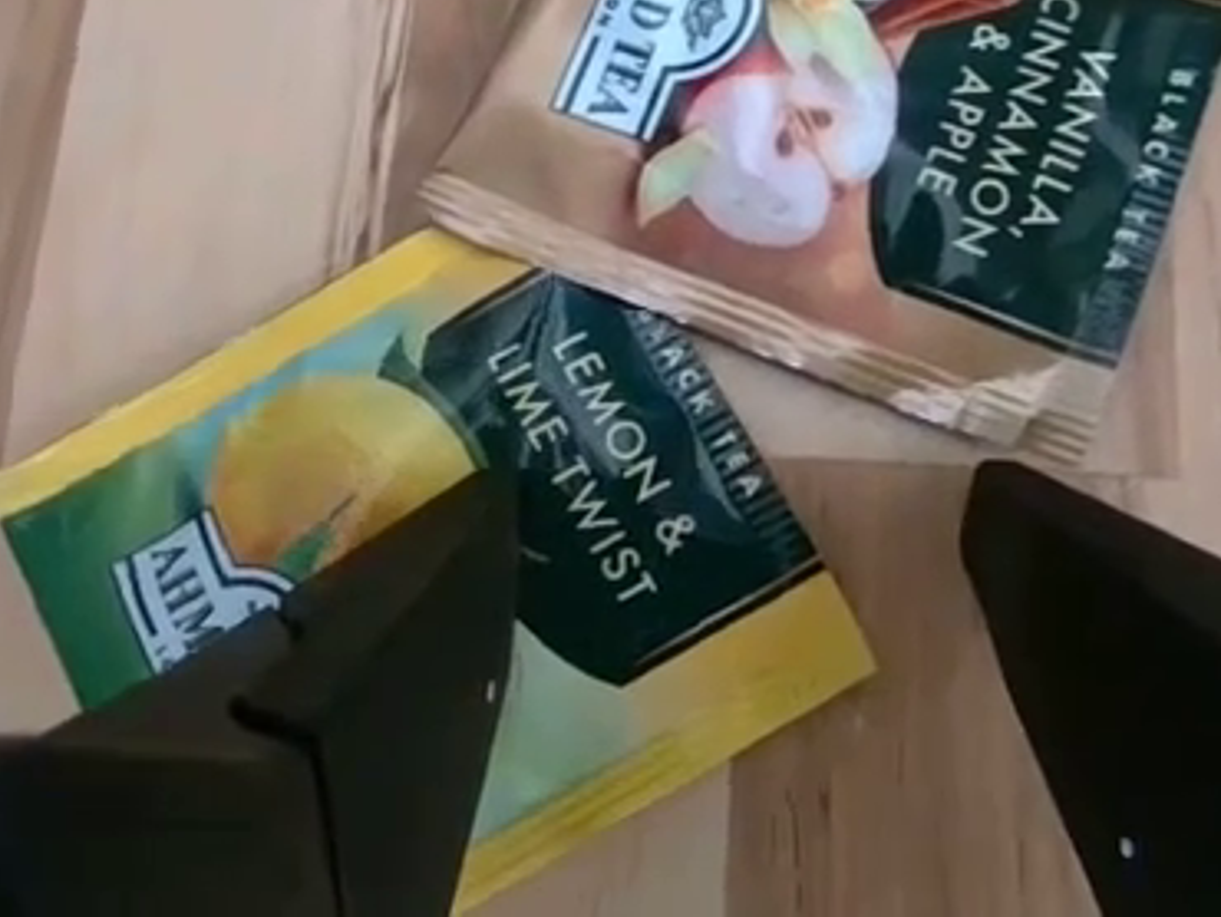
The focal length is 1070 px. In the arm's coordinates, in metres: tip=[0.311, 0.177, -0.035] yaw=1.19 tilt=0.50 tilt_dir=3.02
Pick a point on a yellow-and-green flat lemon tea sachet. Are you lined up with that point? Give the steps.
Yellow-and-green flat lemon tea sachet: at (602, 549)
Where the gripper would land: (769, 508)
Error right in the picture ≈ -0.015 m
Error up in the picture ≈ -0.004 m
Picture right, in the arm's axes = (cos(yaw), sin(yaw)) = (cos(1.19), sin(1.19)) = (0.372, 0.928)
Picture up, in the arm's axes = (-sin(yaw), cos(yaw)) = (-0.928, 0.372)
Move = error right × picture right + error up × picture up = -0.015 × (0.372, 0.928) + (-0.004) × (-0.928, 0.372) = (-0.002, -0.015) m
New position = tip + move = (0.311, 0.177) + (-0.002, -0.015) = (0.309, 0.162) m
Distance to move = √((-0.002)² + (-0.015)²) = 0.015 m
Lined up (within 0.02 m)? 0.015 < 0.02, so yes
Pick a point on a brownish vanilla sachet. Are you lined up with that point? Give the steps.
Brownish vanilla sachet: at (862, 97)
Where the gripper would land: (769, 508)
Error right in the picture ≈ 0.010 m
Error up in the picture ≈ 0.040 m
Picture right, in the arm's axes = (cos(yaw), sin(yaw)) = (cos(1.19), sin(1.19)) = (0.372, 0.928)
Picture up, in the arm's axes = (-sin(yaw), cos(yaw)) = (-0.928, 0.372)
Move = error right × picture right + error up × picture up = 0.010 × (0.372, 0.928) + 0.040 × (-0.928, 0.372) = (-0.033, 0.024) m
New position = tip + move = (0.311, 0.177) + (-0.033, 0.024) = (0.278, 0.201) m
Distance to move = √((-0.033)² + 0.024²) = 0.041 m
Lined up (within 0.02 m)? 0.041 ≥ 0.02, so no
